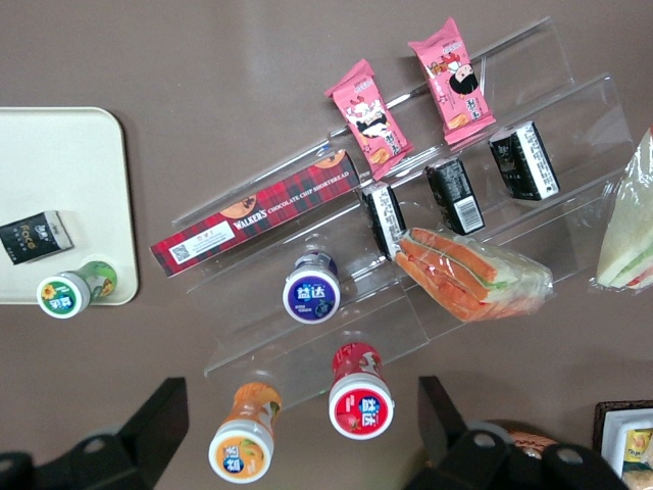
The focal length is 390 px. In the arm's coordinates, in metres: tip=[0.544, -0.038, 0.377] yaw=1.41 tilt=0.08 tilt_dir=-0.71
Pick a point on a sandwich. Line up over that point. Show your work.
Sandwich: at (482, 281)
Where the gripper would land: (335, 232)
Gap right in the picture ≈ 0.111 m
Gap up in the picture ≈ 0.000 m
Picture right, in the arm's axes = (cos(yaw), sin(yaw)) = (cos(1.41), sin(1.41)) = (0.160, 0.987)
Picture up, in the arm's axes = (-sin(yaw), cos(yaw)) = (-0.987, 0.160)
Move = gap right · picture right + gap up · picture up = 0.111 · (0.160, 0.987) + 0.000 · (-0.987, 0.160) = (0.018, 0.110) m
New position = tip + move = (0.544, -0.038) + (0.018, 0.110) = (0.562, 0.072) m
Length of the move = √(0.018² + 0.110²) = 0.111 m
Lined up already (within 0.02 m)? 0.111 ≥ 0.02, so no
